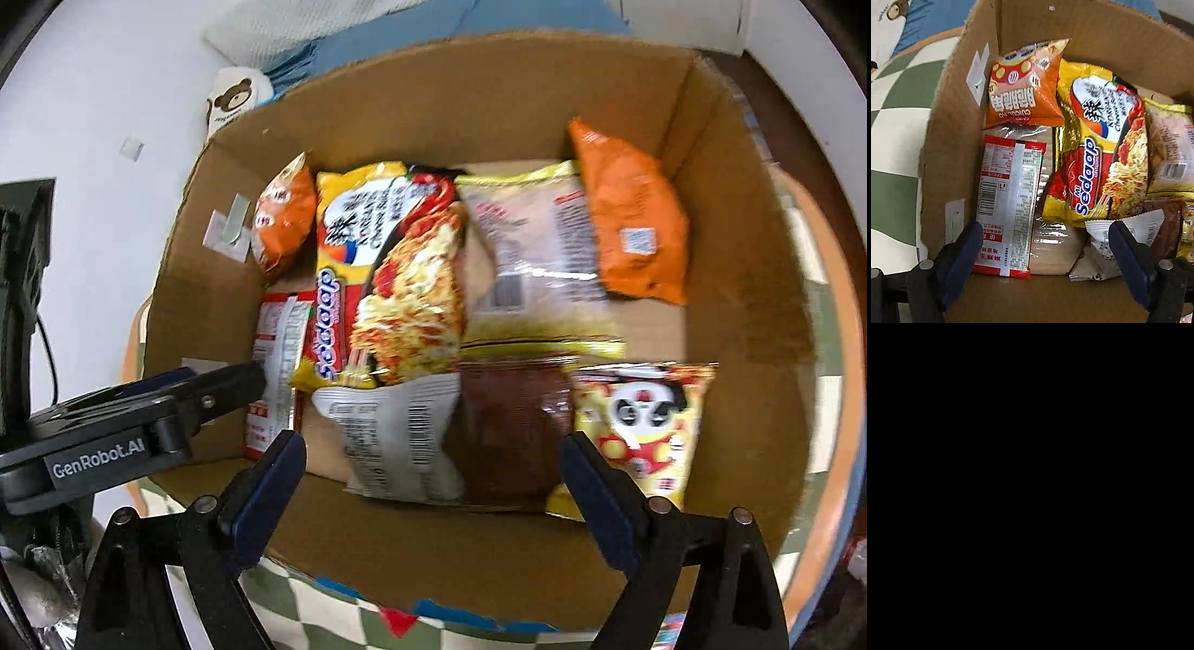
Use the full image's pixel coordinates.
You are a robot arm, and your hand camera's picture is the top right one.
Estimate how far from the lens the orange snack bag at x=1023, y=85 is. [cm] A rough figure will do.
Its depth is about 15 centimetres.
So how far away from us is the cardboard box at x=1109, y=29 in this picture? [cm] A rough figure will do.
It's about 14 centimetres away.
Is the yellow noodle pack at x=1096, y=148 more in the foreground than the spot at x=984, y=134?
Yes.
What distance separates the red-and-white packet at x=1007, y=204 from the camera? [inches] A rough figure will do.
7 inches.
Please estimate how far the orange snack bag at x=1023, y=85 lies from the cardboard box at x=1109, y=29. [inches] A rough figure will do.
Just about 4 inches.
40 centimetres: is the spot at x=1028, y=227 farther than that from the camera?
No.
